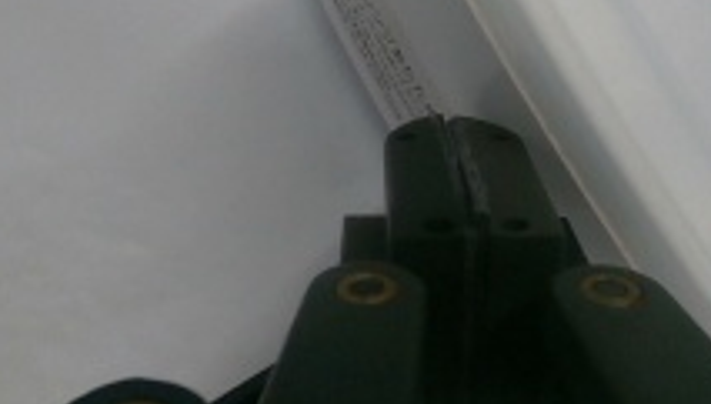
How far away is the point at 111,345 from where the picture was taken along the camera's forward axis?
0.122 meters

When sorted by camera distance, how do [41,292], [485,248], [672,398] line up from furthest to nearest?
[41,292] → [485,248] → [672,398]

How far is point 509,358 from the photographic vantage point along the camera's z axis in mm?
85

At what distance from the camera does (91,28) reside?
127 millimetres

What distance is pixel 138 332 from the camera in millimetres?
123

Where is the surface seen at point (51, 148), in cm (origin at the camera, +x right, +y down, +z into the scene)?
(-5.0, -0.9, 12.3)

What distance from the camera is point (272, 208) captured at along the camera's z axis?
132mm

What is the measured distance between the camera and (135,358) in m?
0.122

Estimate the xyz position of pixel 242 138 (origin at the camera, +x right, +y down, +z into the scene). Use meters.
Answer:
(-0.020, -0.011, 0.132)

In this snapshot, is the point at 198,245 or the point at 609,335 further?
the point at 198,245

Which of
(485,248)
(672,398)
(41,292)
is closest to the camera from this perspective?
(672,398)

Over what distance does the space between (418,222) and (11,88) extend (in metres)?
0.077

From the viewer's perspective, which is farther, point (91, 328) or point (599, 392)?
point (91, 328)

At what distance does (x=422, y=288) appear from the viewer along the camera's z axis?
76 mm

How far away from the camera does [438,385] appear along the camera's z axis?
0.285 ft

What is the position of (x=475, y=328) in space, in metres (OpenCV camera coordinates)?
(0.014, 0.015, 0.085)

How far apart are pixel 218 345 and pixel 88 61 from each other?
0.175 ft

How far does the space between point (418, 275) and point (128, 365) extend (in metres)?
0.061

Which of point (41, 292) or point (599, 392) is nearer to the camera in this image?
point (599, 392)

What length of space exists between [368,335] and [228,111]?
73mm

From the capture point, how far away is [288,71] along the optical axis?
0.136m

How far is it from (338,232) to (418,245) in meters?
0.052
